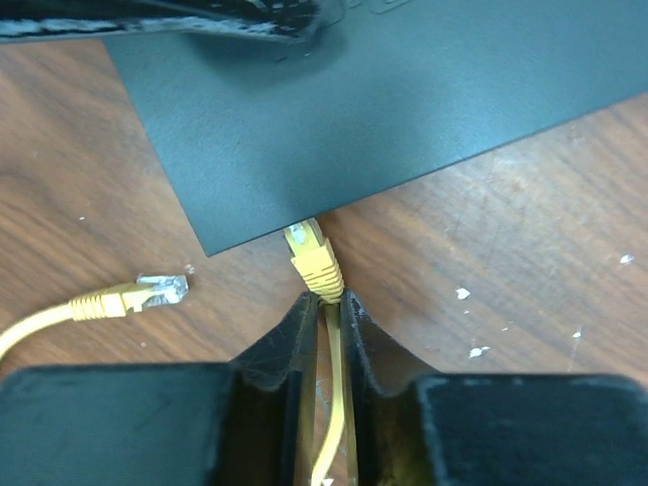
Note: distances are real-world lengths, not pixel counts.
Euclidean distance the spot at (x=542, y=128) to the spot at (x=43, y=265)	0.19 metres
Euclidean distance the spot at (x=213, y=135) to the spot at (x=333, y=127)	0.03 metres
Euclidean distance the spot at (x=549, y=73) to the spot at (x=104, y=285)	0.17 metres
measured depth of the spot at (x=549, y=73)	0.10 metres
